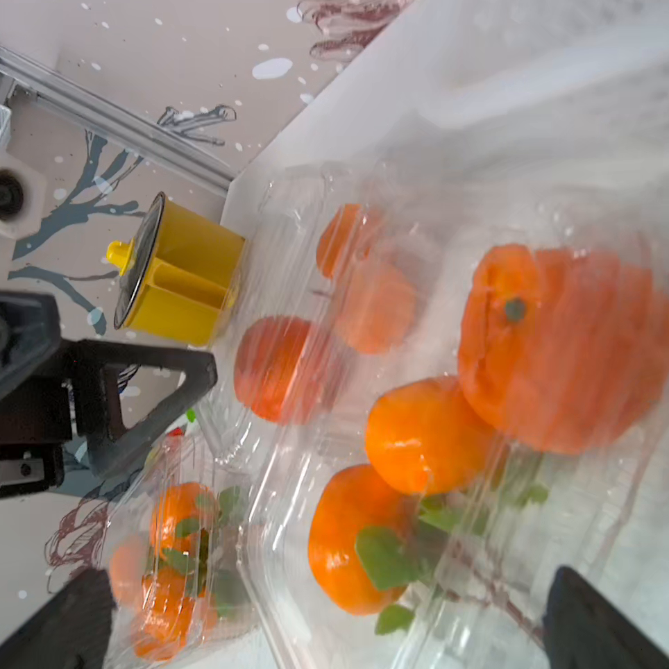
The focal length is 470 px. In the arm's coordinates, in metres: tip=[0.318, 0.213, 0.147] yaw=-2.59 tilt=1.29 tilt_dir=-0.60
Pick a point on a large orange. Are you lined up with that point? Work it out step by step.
Large orange: at (572, 328)
Where the gripper would land if lowered straight down: (651, 630)
Offset right in the image: about 0.030 m (measured parallel to the ground, though from here the point appears left of the landing spot)
Offset up in the image: about 0.074 m
Image right, in the arm's axes = (cos(yaw), sin(yaw)) = (cos(-2.59), sin(-2.59)) = (-0.852, -0.524)
Image up, in the arm's axes = (-sin(yaw), cos(yaw)) = (0.524, -0.852)
Move = offset right * image right + offset up * image up = 0.030 * (-0.852, -0.524) + 0.074 * (0.524, -0.852) = (0.013, -0.079) m
Goal = tip + move = (0.318, 0.213) + (0.013, -0.079) = (0.331, 0.134) m
Length of the move = sqrt(0.013^2 + (-0.079)^2) = 0.080 m
Lined up (within 0.02 m)? 0.080 >= 0.02, so no
